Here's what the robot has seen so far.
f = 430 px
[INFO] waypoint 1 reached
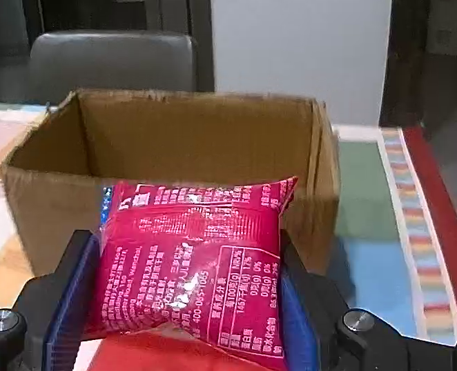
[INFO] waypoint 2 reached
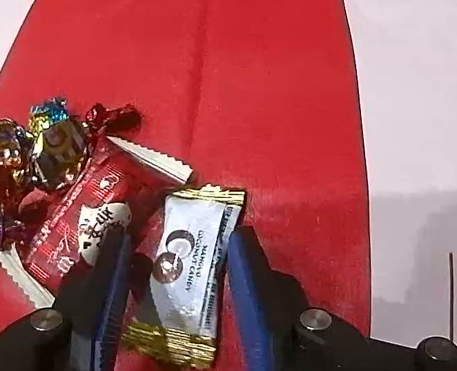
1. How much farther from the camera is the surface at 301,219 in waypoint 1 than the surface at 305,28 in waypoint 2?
85 mm
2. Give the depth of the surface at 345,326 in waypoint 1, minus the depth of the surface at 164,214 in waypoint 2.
-49 mm
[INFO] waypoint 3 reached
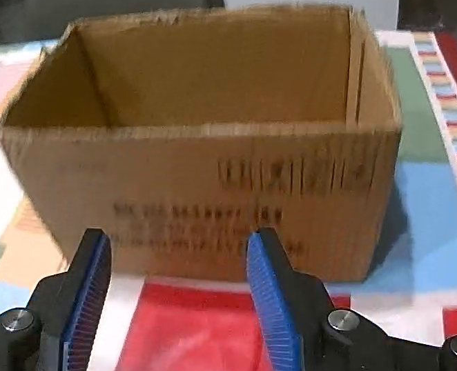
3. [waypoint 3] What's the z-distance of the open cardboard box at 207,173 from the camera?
225 mm
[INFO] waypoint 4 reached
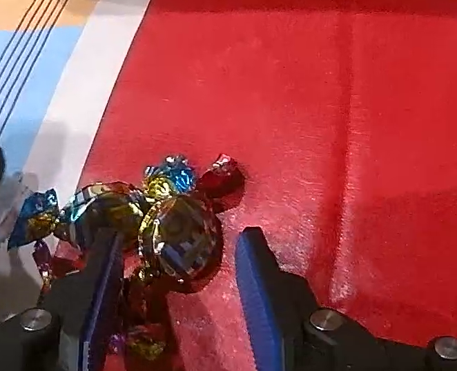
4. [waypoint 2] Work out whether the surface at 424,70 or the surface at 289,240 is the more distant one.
the surface at 424,70
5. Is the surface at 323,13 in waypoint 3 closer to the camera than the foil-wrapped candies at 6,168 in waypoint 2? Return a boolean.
false
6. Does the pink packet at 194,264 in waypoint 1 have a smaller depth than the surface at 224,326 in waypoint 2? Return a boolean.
true
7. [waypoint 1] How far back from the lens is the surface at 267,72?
1410 mm
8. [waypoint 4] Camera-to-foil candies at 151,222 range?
126 mm
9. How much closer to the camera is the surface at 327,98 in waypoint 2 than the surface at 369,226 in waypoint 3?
92 mm
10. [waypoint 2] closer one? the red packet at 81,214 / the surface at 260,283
the surface at 260,283
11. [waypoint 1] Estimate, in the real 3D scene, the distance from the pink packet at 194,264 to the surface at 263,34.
1342 mm
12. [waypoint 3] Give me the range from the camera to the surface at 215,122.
381 mm
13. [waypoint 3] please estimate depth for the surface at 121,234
280 mm
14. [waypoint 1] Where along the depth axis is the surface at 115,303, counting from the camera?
98 mm
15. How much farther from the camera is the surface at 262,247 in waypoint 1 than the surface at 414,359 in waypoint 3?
24 mm
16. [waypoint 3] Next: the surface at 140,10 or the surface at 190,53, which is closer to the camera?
the surface at 190,53
